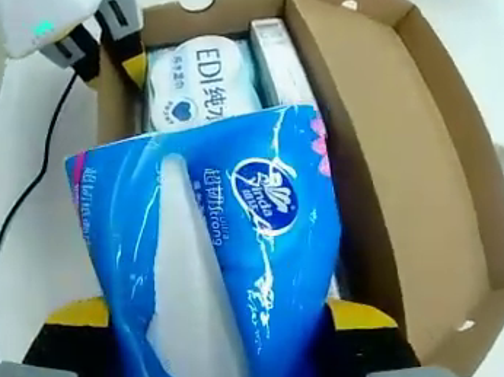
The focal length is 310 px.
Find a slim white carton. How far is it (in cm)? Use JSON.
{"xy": [281, 63], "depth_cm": 21.8}
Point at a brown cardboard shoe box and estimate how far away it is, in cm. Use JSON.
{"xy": [383, 70], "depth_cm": 21.6}
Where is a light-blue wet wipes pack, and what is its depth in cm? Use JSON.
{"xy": [204, 82], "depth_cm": 21.8}
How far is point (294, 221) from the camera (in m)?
0.080
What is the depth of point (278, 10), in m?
0.232
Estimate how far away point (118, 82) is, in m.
0.231
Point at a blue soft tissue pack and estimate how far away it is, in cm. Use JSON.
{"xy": [211, 274], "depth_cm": 7.8}
